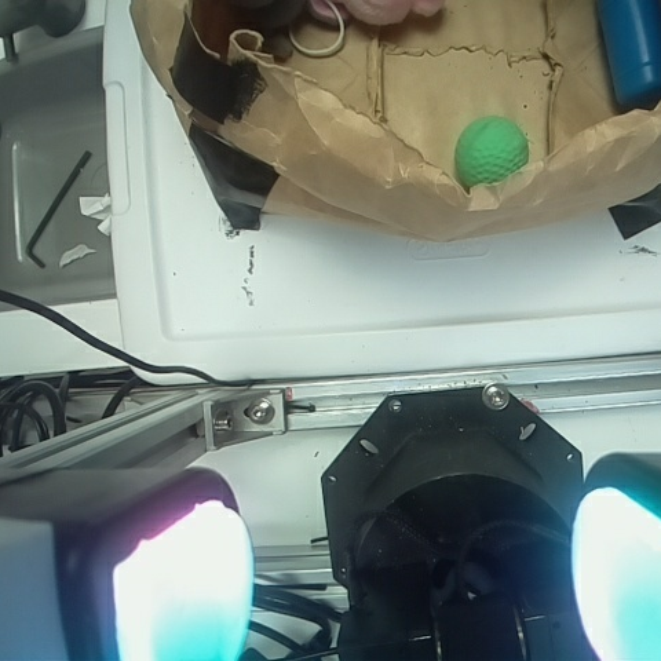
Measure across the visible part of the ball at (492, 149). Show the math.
Real size ≈ 4.3 cm
Edges: (455, 156), (527, 143)
Size in the image = √((527 - 455)² + (156 - 143)²) = 73 px
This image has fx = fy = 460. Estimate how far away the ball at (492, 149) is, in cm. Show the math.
Depth = focal length × real size / size in the image = 460 × 4.3 / 73 = 27.1 cm
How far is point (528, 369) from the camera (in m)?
0.282
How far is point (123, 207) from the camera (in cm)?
29.6
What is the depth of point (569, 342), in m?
0.280
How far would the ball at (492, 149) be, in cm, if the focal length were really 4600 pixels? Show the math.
Depth = focal length × real size / size in the image = 4600 × 4.3 / 73 = 271.0 cm
